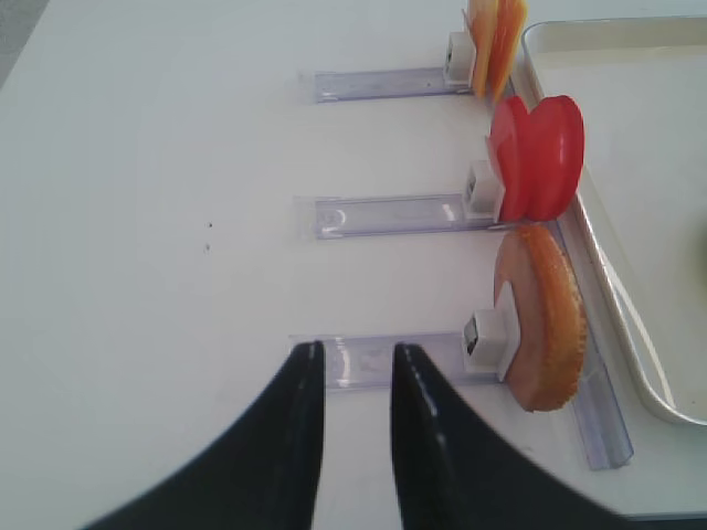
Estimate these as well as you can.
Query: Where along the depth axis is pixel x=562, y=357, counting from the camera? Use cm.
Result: 23.5 centimeters
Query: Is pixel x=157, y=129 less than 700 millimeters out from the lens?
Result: yes
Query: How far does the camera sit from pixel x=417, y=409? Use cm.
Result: 8.9 centimeters
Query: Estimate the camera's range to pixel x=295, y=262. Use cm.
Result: 35.7 centimeters
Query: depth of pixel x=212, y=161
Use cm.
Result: 40.8 centimeters
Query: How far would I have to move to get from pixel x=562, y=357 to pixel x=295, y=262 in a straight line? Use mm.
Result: 182 millimeters
